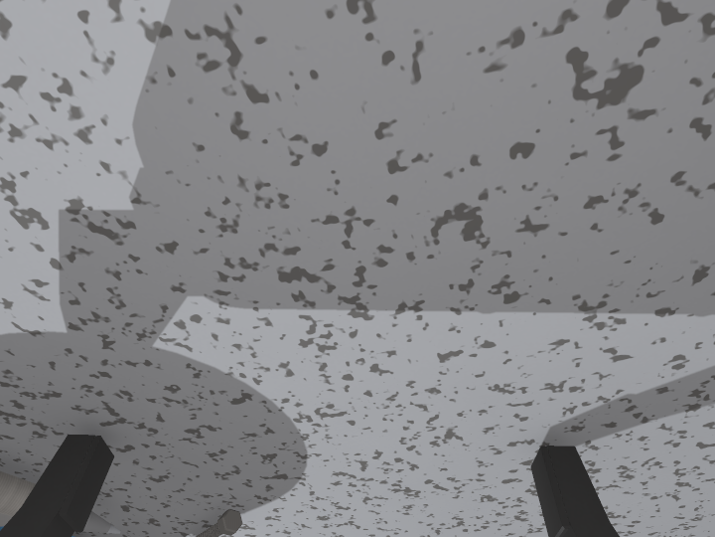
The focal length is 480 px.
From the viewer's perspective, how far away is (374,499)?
0.145 m

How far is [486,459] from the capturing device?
0.127 metres

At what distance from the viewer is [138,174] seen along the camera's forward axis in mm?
70

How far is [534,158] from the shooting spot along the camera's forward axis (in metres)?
0.067

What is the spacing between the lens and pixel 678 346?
9.4cm

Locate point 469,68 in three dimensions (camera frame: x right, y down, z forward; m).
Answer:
(0.014, -0.024, 0.059)

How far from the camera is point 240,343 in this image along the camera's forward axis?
96 mm

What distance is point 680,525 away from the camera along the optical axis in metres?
0.155

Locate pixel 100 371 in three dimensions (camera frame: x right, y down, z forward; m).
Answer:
(-0.055, 0.022, 0.103)

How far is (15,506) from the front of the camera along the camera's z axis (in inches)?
5.09
